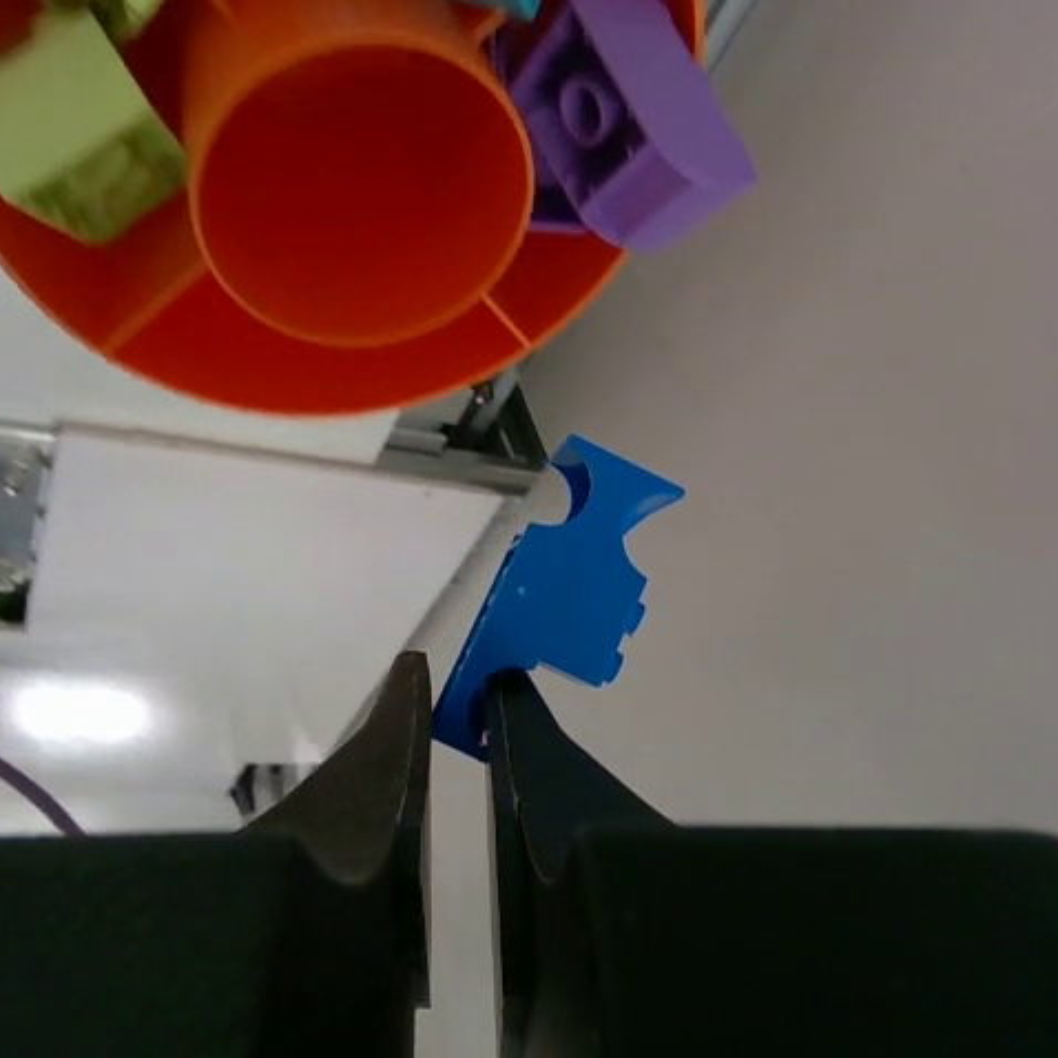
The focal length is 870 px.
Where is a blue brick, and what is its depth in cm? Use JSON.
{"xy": [561, 587], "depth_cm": 13.0}
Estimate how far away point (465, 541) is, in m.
0.432
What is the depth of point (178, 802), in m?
0.581
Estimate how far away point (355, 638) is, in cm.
47.7
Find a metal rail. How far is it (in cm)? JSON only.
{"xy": [461, 432], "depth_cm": 40.6}
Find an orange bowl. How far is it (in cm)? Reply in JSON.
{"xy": [195, 355], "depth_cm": 21.2}
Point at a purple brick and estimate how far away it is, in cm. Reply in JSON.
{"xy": [627, 122], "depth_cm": 17.6}
